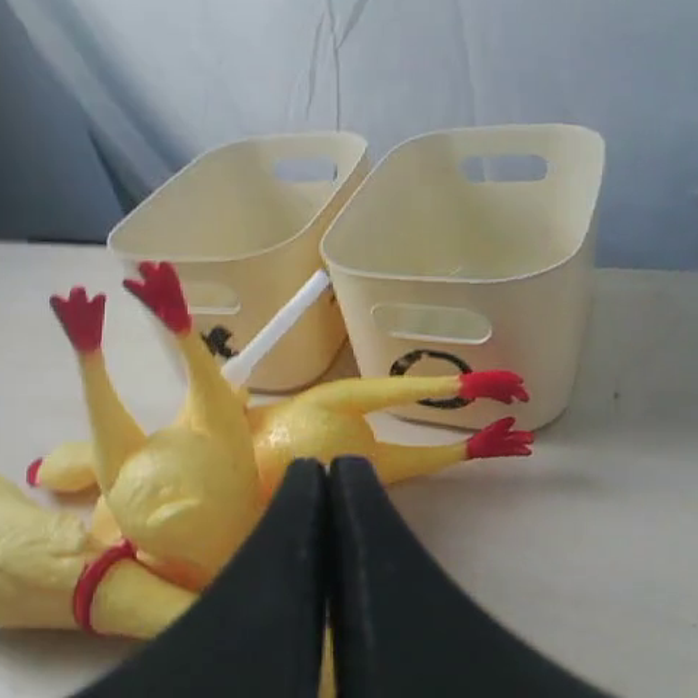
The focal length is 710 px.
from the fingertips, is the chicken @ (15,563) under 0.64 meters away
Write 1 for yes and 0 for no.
1
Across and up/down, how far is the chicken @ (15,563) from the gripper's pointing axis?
0.171 meters to the left / 0.198 meters down
